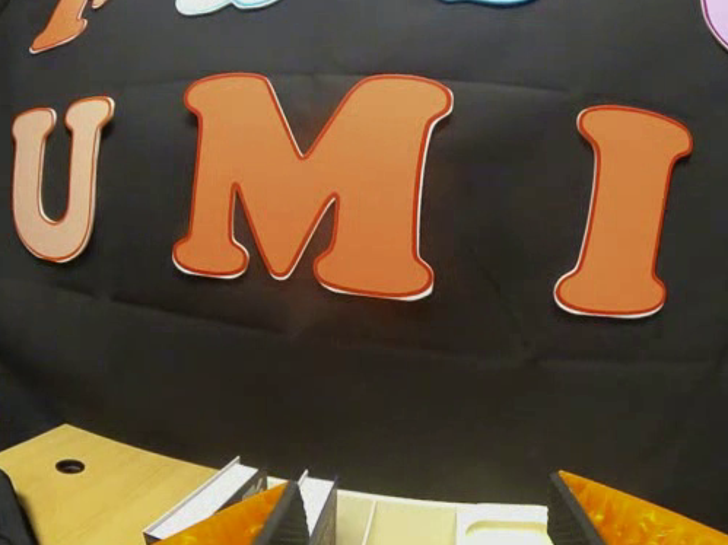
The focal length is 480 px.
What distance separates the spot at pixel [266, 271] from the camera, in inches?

23.7 in.

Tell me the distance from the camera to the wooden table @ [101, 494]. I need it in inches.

22.3 in.

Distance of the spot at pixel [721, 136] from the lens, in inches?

18.5 in.

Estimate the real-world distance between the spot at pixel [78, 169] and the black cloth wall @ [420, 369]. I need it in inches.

24.8 in.

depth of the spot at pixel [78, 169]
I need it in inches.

24.9 in.

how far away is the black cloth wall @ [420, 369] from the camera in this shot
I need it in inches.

23.5 in.

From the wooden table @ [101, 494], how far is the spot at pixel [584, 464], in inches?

29.4 in.

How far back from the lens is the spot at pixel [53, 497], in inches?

20.5 in.

